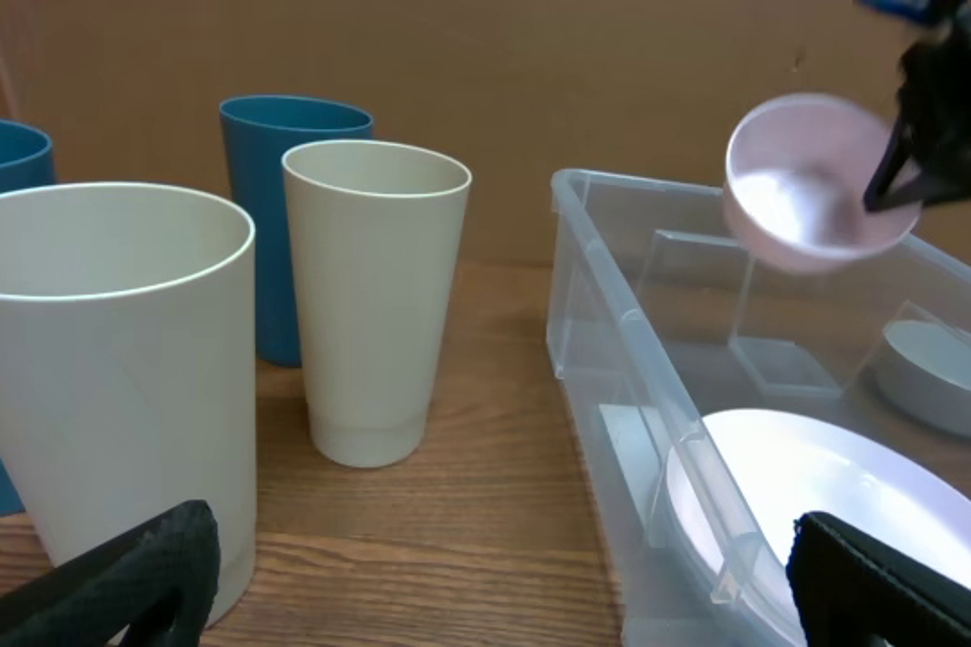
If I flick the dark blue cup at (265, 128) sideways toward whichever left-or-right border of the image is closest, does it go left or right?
Left

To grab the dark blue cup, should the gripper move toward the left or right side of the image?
Left

